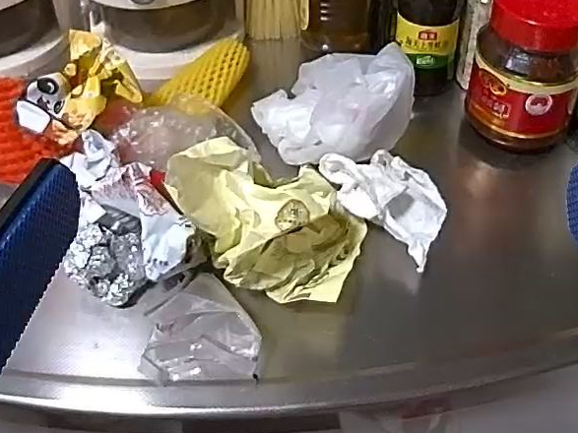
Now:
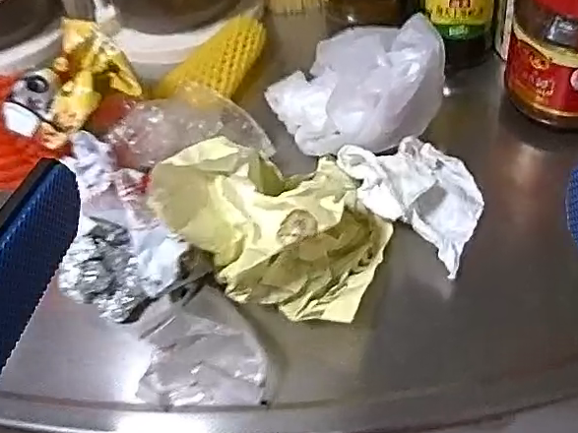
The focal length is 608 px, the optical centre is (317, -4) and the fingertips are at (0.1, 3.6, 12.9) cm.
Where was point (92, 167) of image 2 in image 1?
[101, 162]
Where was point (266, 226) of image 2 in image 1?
[264, 214]
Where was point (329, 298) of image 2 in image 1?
[313, 284]
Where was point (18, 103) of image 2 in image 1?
[30, 102]
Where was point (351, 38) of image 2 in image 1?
[330, 62]
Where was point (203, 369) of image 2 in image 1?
[202, 343]
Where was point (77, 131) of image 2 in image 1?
[86, 129]
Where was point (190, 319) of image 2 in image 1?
[191, 298]
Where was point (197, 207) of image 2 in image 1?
[204, 196]
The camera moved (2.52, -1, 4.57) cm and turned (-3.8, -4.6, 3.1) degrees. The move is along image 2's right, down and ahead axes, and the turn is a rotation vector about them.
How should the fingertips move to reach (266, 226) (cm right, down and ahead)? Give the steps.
Match in image 1: (264, 214)
Lens distortion: noticeable, but triangulation still works here
Without the rotation = (264, 214) rotated by (3.8, 4.6, -3.1) degrees = (324, 170)
Parallax in x = 324 − 266 = 58 px
Pixels from centre = 324 − 317 = 7 px
Depth = (focal length × move right − pixels from centre × move ahead) / parallax = (608 × 2.52 − 7 × 4.57) / 58 = (1532.16 − 31.99) / 58 = 1500.17 / 58 = 25.9 cm
Right of the camera ≈ -2.3 cm
Down from the camera ≈ 10.4 cm
From the fingertips = (right, down, depth) − fingertips = (-2.3, 10.4, 25.9) − (0.1, 3.6, 12.9) = (-2.4, 6.8, 13.0) cm
Is that point where the fingertips would close? no
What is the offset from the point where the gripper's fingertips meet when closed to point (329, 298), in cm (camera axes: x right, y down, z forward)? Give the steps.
Match in image 1: (313, 284)
Lens distortion: noticeable, but triangulation still works here
Without the rotation = (313, 284) rotated by (3.8, 4.6, -3.1) degrees = (375, 236)
Parallax in y = 236 − 298 = -62 px
Pixels from centre = 236 − (-4) = 240 px
Depth = (focal length × move down − pixels from centre × move ahead) / parallax = (608 × (-1) − 240 × 4.57) / (-62) = (-608 − 1096.8) / (-62) = -1704.8 / (-62) = 27.5 cm
Right of the camera ≈ 0.6 cm
Down from the camera ≈ 15.0 cm
From the fingertips = (right, down, depth) − fingertips = (0.6, 15.0, 27.5) − (0.1, 3.6, 12.9) = (0.5, 11.4, 14.6) cm
Is that point where the fingertips would close? no
